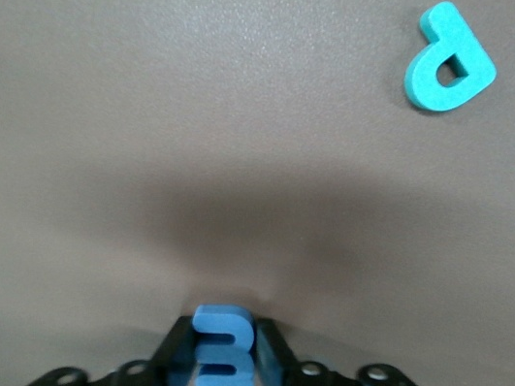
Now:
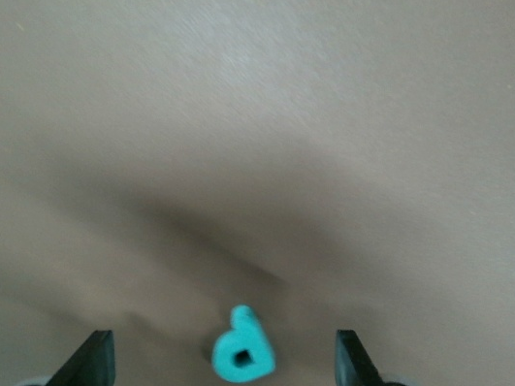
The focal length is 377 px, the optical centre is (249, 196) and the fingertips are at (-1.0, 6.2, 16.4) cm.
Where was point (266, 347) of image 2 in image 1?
[481, 49]
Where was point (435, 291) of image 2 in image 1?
out of view
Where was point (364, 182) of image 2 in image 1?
out of view
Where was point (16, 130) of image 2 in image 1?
out of view
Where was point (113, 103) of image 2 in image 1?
out of view
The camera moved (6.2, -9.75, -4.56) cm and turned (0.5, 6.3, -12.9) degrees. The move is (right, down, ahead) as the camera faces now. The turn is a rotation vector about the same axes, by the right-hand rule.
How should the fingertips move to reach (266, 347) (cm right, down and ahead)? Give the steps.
In image 1: (481, 49)
Lens distortion: small
With the camera's turn undone = (481, 49) rotated by (-0.5, -6.3, 12.9) degrees = (451, 109)
Disparity in y = 109 - 347 = -238 px
Pixels from centre = 109 - 196 = -87 px
Depth = (focal length * move down - pixels from centre * move ahead) / disparity = (377 * (-9.75) - (-87) * (-4.56)) / (-238) = (-3675.75 - 396.72) / (-238) = -4072.47 / (-238) = 17.1 cm
Right of the camera = (x - centre x) * depth / focal length = (266 - 249) * 17.1 / 377 = 0.8 cm
Down from the camera = (y - centre y) * depth / focal length = (347 - 196) * 17.1 / 377 = 6.8 cm
From the fingertips = (right, down, depth) - fingertips = (0.8, 6.8, 17.1) - (-1.0, 6.2, 16.4) = (1.8, 0.6, 0.7) cm
Would the fingertips close on that exact spot? maybe
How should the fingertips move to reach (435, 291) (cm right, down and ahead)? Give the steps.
In image 1: out of view, so can't triangulate
Estimated depth ~ 17.0 cm
Right of the camera = (x - centre x) * depth / focal length = (435 - 249) * 17.0 / 377 = 8.4 cm
Down from the camera = (y - centre y) * depth / focal length = (291 - 196) * 17.0 / 377 = 4.3 cm
From the fingertips = (right, down, depth) - fingertips = (8.4, 4.3, 17.0) - (-1.0, 6.2, 16.4) = (9.4, -1.9, 0.6) cm
Would the fingertips close on that exact spot? no
